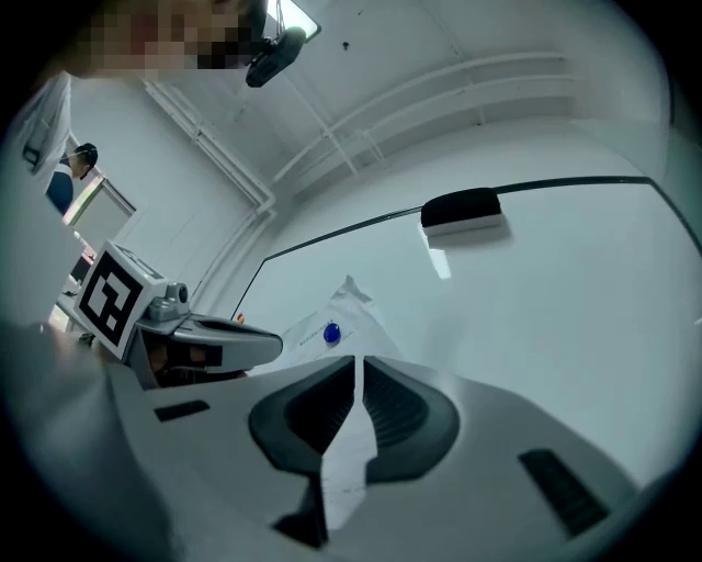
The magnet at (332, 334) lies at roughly 23.0 centimetres from the camera.
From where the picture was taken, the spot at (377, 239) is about 30.5 centimetres away.
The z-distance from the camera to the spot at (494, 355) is 11.4 centimetres.
